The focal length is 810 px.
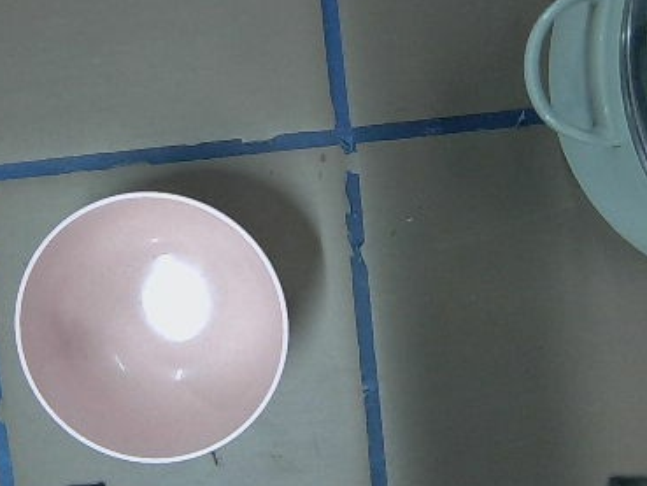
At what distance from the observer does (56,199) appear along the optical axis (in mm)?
497

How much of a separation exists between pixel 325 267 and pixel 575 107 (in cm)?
18.0

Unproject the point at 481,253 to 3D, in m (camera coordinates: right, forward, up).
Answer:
(0.095, 0.493, -0.006)

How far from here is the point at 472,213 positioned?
1.607 feet

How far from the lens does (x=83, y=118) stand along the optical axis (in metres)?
0.49

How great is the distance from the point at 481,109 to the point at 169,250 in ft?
0.67

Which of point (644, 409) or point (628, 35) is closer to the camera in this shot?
point (628, 35)

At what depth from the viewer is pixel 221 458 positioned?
518 millimetres

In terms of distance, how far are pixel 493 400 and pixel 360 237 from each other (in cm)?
13.0

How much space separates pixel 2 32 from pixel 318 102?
19.7cm

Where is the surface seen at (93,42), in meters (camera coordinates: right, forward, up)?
(-0.139, 0.482, 0.121)

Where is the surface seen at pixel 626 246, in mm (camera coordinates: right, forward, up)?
(180, 490, -2)

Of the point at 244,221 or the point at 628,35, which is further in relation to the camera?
the point at 244,221

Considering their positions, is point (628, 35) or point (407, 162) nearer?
point (628, 35)

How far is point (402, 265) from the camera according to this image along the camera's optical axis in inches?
19.52

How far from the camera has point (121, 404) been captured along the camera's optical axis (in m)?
0.48

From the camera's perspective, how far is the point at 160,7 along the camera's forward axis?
0.48m

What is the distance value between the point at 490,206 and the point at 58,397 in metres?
0.27

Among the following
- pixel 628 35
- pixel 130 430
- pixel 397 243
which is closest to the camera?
pixel 628 35

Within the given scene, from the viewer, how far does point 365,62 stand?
0.48 metres

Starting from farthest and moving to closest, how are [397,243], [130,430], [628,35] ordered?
[397,243] → [130,430] → [628,35]

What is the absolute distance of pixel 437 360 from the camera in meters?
0.50

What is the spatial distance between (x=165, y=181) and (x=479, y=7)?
214mm
